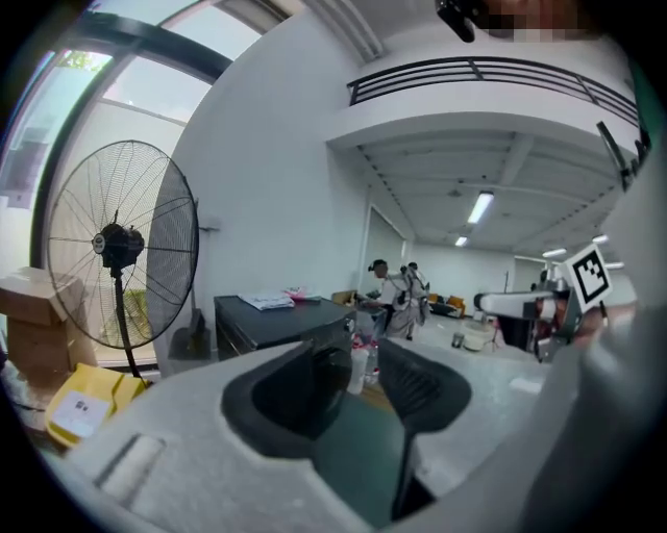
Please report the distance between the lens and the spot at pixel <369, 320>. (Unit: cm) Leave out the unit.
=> 174.5
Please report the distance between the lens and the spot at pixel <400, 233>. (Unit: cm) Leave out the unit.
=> 463.7
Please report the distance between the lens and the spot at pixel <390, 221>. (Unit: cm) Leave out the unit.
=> 364.0
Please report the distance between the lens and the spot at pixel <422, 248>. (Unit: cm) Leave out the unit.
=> 580.5
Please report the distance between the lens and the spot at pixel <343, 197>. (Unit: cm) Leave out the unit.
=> 187.4
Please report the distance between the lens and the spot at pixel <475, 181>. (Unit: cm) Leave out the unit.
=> 175.2
